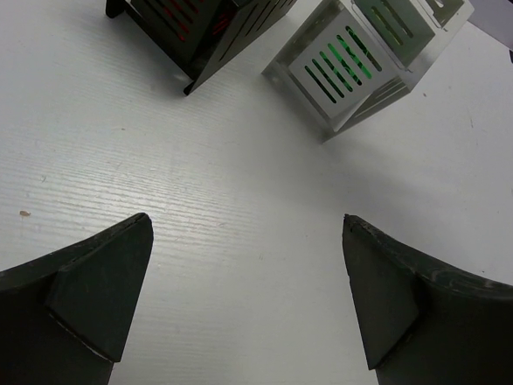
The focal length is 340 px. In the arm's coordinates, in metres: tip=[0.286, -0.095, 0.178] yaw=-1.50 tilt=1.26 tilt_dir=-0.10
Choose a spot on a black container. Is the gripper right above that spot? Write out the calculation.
Black container: pixel (201, 16)
Going straight down, the gripper lands at: (157, 260)
Error right in the image ≈ -0.005 m, after correcting for the viewing angle (in raw pixels, the point is right of the landing spot)
Error up in the image ≈ 0.178 m
Image right, in the arm's axes = (cos(yaw), sin(yaw)) = (cos(-1.50), sin(-1.50)) = (0.071, -0.997)
Image up, in the arm's axes = (-sin(yaw), cos(yaw)) = (0.997, 0.071)
Move = error right × image right + error up × image up = -0.005 × (0.071, -0.997) + 0.178 × (0.997, 0.071) = (0.177, 0.018) m
New position = tip + move = (0.286, -0.095) + (0.177, 0.018) = (0.463, -0.077) m
Distance to move = √(0.177² + 0.018²) = 0.178 m
Lined up (within 0.02 m)? 0.178 ≥ 0.02, so no
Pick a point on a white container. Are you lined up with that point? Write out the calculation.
White container: pixel (341, 84)
Going straight down, the gripper lands at: (157, 260)
Error right in the image ≈ 0.146 m
Error up in the image ≈ 0.174 m
Image right, in the arm's axes = (cos(yaw), sin(yaw)) = (cos(-1.50), sin(-1.50)) = (0.071, -0.997)
Image up, in the arm's axes = (-sin(yaw), cos(yaw)) = (0.997, 0.071)
Move = error right × image right + error up × image up = 0.146 × (0.071, -0.997) + 0.174 × (0.997, 0.071) = (0.184, -0.133) m
New position = tip + move = (0.286, -0.095) + (0.184, -0.133) = (0.470, -0.228) m
Distance to move = √(0.184² + (-0.133)²) = 0.227 m
Lined up (within 0.02 m)? 0.227 ≥ 0.02, so no
